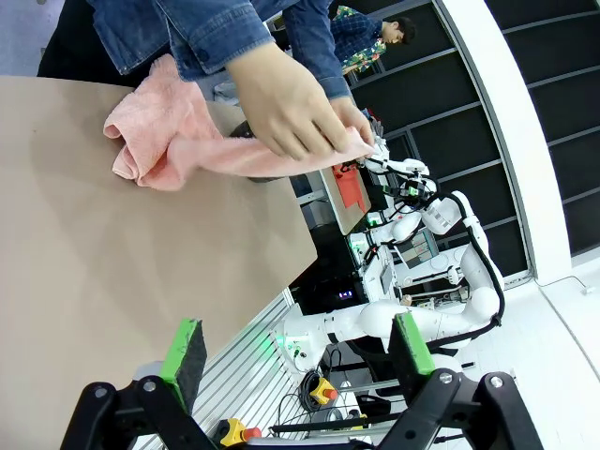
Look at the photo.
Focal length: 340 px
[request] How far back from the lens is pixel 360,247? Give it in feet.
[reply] 7.2 ft
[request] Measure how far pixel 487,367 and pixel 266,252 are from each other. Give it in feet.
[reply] 8.9 ft
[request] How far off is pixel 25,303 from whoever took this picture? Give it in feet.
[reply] 1.1 ft
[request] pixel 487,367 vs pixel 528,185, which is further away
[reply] Pixel 528,185
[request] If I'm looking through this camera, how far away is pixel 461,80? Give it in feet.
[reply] 12.0 ft
